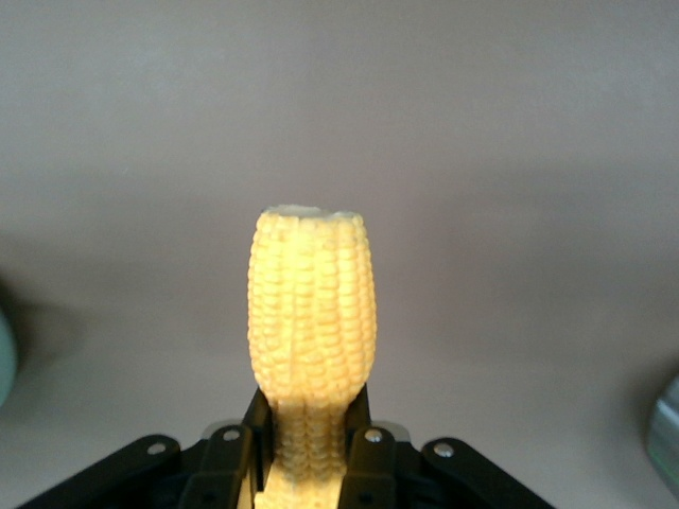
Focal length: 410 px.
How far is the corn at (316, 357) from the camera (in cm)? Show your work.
Real size ≈ 4.1 cm
Edges: (250, 357), (373, 357)
Apparent size = 373 - 250 = 123 px
Distance from the camera = focal length · real size / apparent size = 410 · 4.1 / 123 = 13.7 cm
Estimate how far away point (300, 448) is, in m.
0.133
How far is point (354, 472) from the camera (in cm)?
9.8
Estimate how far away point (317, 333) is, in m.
0.126
